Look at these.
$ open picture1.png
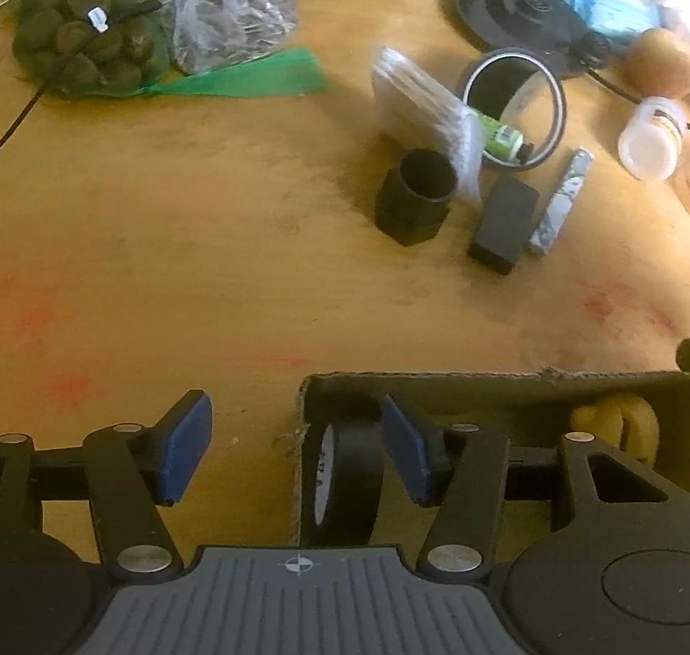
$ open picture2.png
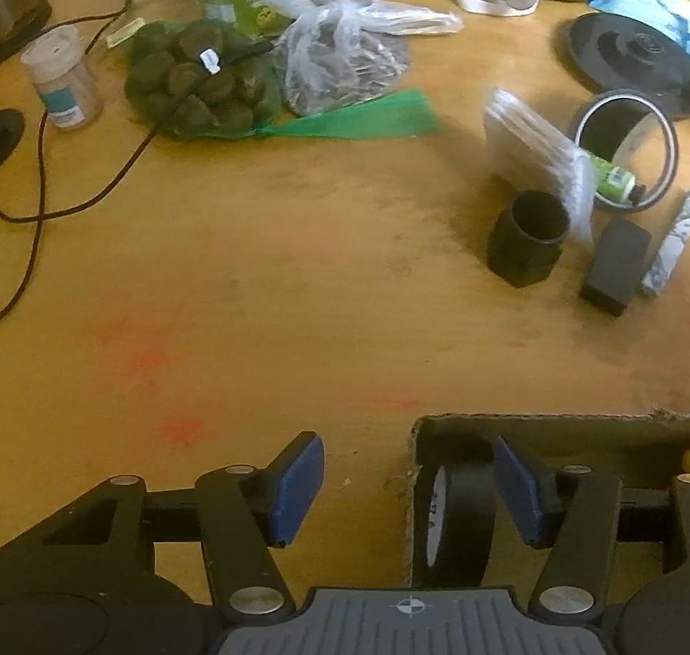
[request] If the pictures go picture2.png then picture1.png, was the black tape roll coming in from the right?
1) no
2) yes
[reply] 2) yes
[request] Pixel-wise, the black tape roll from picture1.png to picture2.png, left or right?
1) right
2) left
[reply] 1) right
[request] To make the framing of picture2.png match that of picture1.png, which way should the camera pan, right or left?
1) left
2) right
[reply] 2) right
